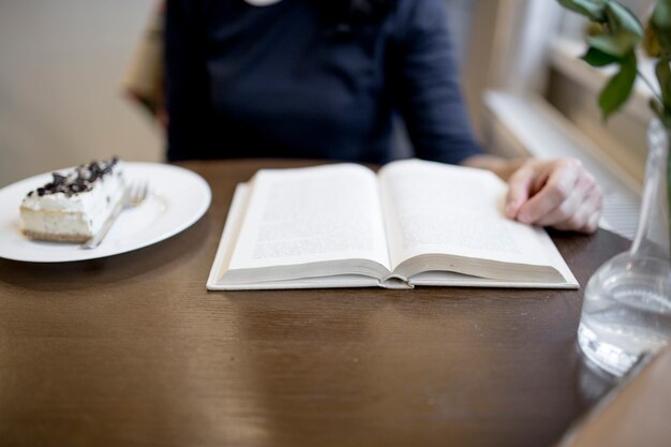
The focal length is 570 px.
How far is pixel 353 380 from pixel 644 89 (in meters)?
0.94

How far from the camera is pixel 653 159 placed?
1.46ft

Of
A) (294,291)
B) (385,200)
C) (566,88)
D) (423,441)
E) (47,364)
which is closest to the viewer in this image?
(423,441)

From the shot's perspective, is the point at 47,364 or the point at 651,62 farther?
the point at 651,62

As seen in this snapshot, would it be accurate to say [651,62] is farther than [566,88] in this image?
No

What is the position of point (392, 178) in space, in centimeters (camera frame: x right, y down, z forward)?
(9, -7, 86)

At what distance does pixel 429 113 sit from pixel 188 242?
23.8 inches

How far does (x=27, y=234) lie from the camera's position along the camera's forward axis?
726mm

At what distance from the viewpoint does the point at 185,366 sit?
537 mm

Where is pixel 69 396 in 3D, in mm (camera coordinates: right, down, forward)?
(-234, 152, 501)

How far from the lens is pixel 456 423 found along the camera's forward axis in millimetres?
467

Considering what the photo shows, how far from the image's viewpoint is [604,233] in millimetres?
776

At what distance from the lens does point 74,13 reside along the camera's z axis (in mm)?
2080

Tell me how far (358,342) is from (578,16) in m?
1.38

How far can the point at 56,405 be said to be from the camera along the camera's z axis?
490 mm

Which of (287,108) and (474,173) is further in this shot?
(287,108)

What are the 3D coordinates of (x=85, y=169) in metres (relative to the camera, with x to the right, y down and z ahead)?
(-0.35, -0.07, 0.79)

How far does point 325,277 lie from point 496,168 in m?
0.44

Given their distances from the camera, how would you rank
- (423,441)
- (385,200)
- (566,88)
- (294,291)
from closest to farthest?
(423,441) < (294,291) < (385,200) < (566,88)

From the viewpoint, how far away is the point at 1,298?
636 millimetres

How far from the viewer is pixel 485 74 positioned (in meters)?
1.91

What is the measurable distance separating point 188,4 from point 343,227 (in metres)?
0.74

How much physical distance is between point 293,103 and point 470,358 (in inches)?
29.1
